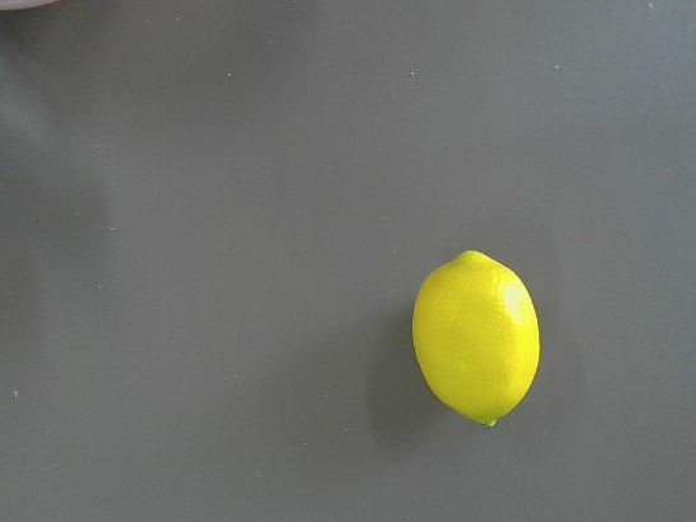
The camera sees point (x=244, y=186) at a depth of 37 cm.
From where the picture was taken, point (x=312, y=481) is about 35 cm away.
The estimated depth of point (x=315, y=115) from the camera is 37 cm.
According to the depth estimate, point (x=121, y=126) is 38 cm from the camera.
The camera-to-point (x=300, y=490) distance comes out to 35 cm.
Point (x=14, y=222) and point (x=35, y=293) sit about 5 cm from each other.
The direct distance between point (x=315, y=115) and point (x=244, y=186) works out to 6 cm.
